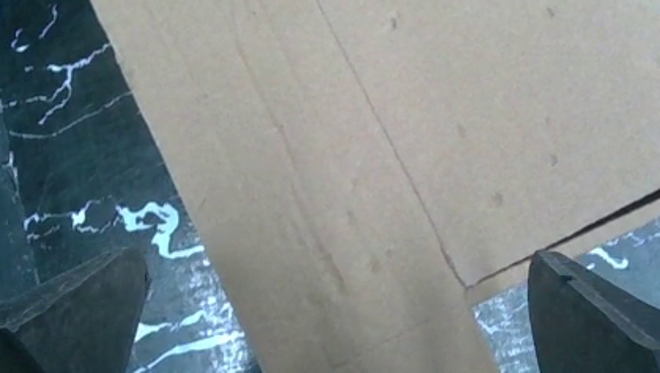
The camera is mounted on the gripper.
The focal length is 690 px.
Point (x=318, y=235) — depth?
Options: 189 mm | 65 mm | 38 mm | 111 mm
189 mm

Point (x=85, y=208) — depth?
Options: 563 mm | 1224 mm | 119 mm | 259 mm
259 mm

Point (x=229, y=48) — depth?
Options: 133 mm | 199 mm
199 mm

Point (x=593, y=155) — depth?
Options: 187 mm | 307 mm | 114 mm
187 mm

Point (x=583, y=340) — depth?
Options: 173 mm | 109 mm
109 mm

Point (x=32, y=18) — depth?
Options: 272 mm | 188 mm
272 mm

